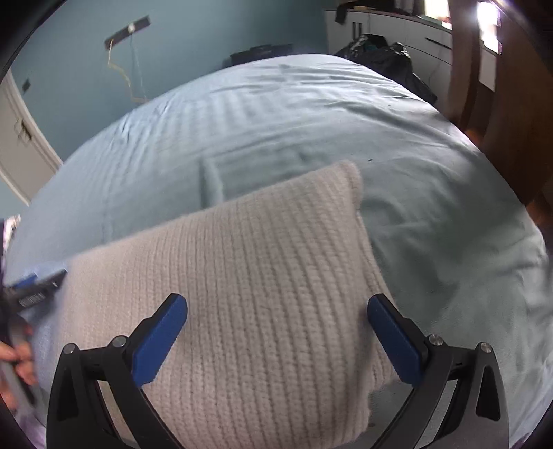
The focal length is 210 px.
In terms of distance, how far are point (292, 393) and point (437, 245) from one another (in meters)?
0.173

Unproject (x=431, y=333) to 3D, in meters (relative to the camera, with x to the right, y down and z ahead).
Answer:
(0.122, 0.078, 0.120)

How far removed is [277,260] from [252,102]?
352mm

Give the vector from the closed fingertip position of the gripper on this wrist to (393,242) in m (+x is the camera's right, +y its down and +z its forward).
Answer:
(0.102, -0.029, 0.037)

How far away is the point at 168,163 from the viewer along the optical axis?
0.275 metres

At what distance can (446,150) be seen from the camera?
21.9 cm

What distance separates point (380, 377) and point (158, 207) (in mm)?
270

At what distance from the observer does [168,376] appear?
95mm

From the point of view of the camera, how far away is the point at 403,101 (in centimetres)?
29.6

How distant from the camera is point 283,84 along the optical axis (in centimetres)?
38.2

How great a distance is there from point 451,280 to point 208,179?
275mm

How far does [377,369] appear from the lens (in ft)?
0.306

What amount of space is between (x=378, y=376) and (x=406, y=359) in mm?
44

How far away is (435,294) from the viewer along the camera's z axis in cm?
13.5

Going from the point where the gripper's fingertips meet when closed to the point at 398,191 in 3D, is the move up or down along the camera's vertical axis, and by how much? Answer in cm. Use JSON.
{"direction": "up", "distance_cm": 8.0}

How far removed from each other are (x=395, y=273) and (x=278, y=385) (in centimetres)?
12.4

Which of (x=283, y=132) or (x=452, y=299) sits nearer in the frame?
(x=452, y=299)

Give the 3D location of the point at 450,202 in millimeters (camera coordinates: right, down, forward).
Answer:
(192, -34, 174)

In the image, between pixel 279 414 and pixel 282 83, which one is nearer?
pixel 279 414

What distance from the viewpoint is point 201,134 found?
12.05 inches

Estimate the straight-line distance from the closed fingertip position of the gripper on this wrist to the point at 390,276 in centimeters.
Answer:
9.4

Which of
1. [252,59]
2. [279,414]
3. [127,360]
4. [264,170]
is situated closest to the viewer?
[127,360]

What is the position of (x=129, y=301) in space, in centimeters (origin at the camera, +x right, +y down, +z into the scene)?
(-10.8, 5.0, 12.4)

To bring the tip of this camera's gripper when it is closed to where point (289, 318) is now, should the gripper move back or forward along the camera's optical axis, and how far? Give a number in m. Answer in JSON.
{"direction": "back", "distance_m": 0.025}

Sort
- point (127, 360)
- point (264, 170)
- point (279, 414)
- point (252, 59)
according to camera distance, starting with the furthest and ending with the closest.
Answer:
point (252, 59)
point (264, 170)
point (279, 414)
point (127, 360)

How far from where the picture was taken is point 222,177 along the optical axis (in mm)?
234
